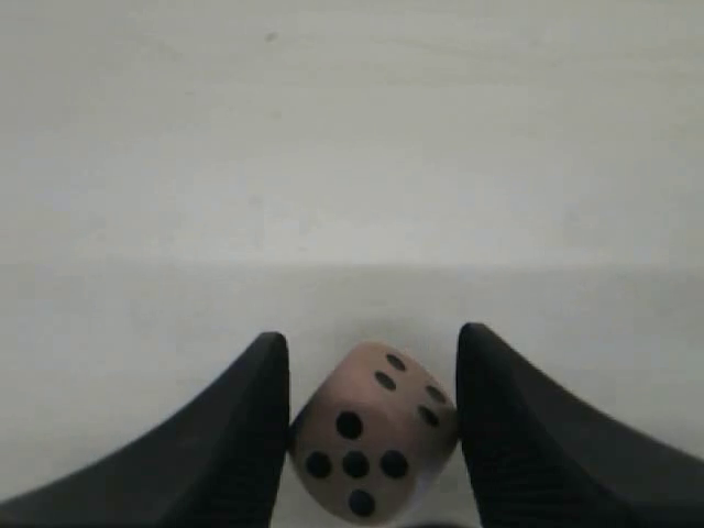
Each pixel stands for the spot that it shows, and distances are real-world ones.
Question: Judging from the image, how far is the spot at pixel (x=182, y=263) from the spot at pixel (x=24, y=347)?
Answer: 6.1 centimetres

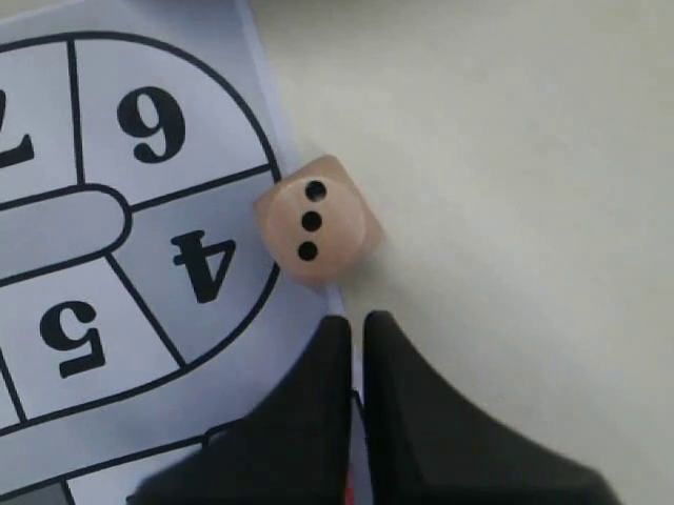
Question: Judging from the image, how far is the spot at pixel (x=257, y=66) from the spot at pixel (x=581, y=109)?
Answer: 10.3 centimetres

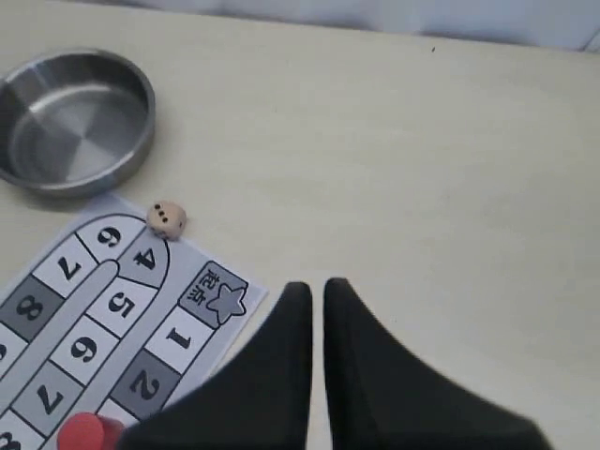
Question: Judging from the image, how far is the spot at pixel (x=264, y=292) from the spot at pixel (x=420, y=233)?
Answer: 17.0 centimetres

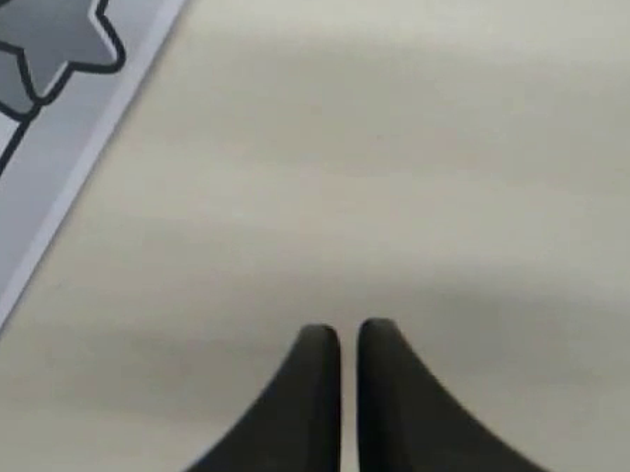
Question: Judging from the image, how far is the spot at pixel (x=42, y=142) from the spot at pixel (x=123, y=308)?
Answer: 4.8 centimetres

